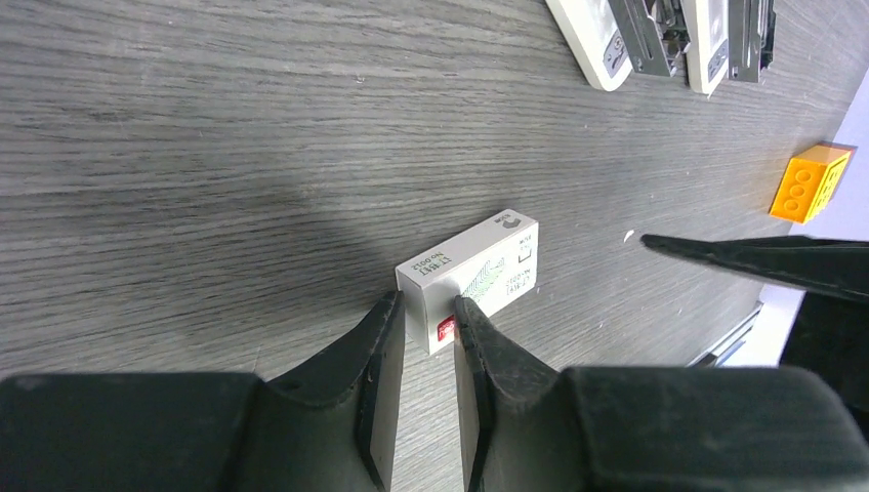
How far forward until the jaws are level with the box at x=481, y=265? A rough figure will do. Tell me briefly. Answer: Approx. 0.01 m.
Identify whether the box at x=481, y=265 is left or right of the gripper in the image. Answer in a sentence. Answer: The answer is right.
